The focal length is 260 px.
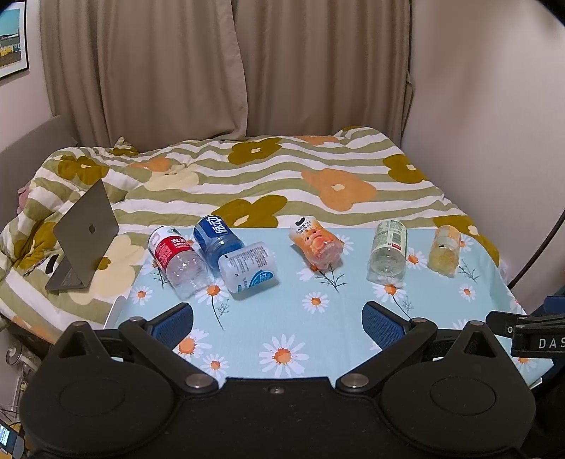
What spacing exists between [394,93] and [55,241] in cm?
179.6

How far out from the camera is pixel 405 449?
0.037m

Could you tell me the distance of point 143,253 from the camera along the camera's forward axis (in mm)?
727

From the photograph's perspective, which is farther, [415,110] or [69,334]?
[415,110]

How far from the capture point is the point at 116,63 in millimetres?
1031

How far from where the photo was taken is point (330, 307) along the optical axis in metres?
0.374

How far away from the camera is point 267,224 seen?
770mm

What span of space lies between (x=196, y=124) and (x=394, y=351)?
1.513 meters

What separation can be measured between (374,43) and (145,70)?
1289mm

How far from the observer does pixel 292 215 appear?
0.778 metres

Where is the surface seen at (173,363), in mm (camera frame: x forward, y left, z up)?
(67, 30, -35)

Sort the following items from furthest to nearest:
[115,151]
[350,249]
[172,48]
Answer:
[115,151]
[172,48]
[350,249]

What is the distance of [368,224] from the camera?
77.8 centimetres

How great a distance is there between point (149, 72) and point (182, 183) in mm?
805

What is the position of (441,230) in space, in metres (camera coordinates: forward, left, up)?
(0.425, -0.311, 0.028)

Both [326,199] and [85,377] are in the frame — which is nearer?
[85,377]

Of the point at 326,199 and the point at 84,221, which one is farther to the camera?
the point at 326,199

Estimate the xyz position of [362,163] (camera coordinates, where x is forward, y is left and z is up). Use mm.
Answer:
(1102, -386, 366)

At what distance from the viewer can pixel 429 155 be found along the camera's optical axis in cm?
113.5

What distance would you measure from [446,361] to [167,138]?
1647 millimetres

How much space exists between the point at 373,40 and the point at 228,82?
33.30 inches

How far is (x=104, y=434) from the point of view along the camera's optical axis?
35 millimetres

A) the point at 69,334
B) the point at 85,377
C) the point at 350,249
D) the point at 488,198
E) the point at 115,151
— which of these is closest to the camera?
the point at 85,377
